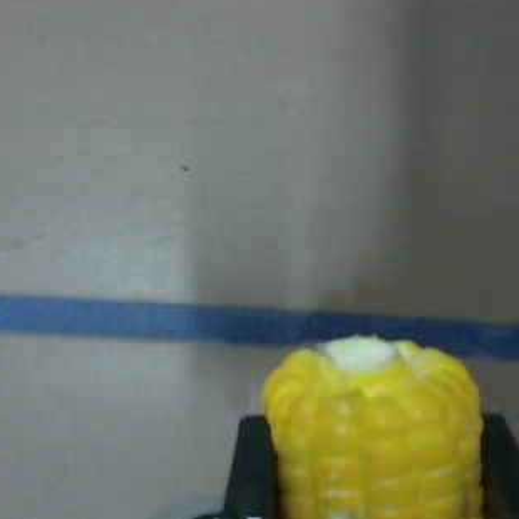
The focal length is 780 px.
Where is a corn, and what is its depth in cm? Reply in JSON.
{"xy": [374, 417], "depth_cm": 13.5}
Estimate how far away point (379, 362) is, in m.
0.144
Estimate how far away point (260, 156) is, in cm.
19.6
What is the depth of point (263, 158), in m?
0.196
